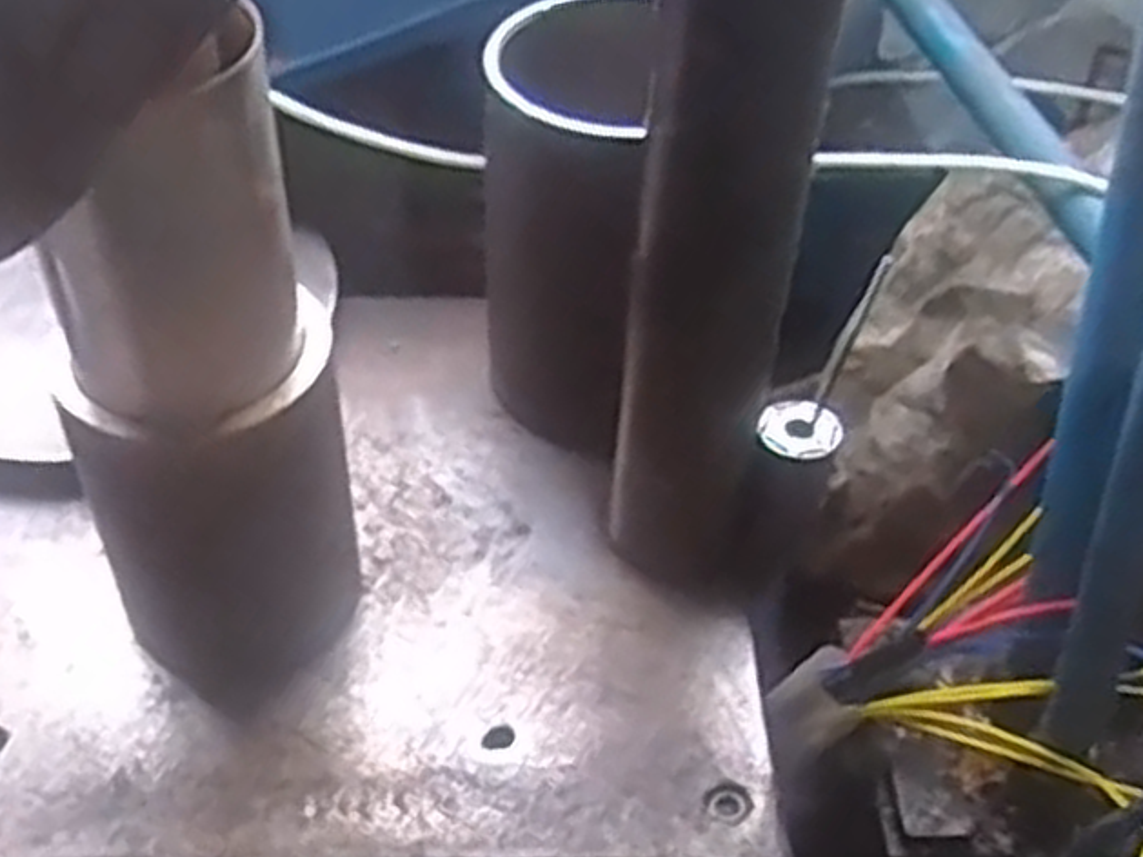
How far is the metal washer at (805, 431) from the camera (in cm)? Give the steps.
Opposite edges: (756, 431), (844, 431)
Actual size: about 4.1 cm
Size in pixels = 844 - 756 = 88 px
Focal length: about 1330 px
Distance from the camera = focal length * actual size / size in pixels = 1330 * 4.1 / 88 = 62.0 cm
